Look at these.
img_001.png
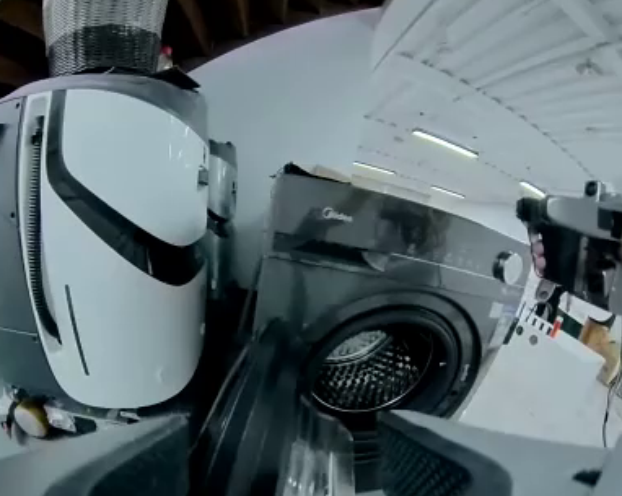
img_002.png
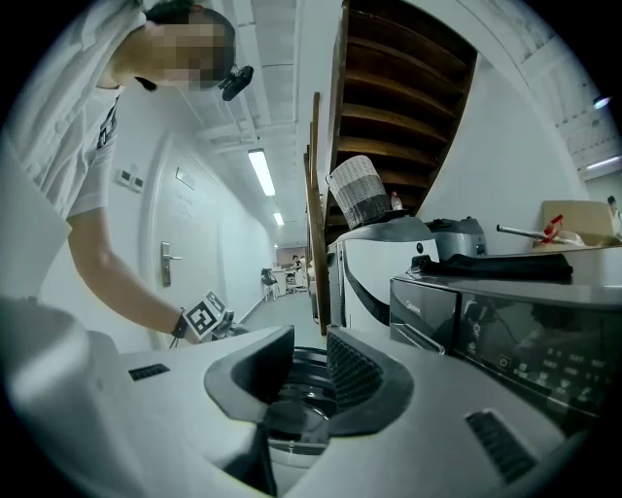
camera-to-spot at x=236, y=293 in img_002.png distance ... 2.03 m
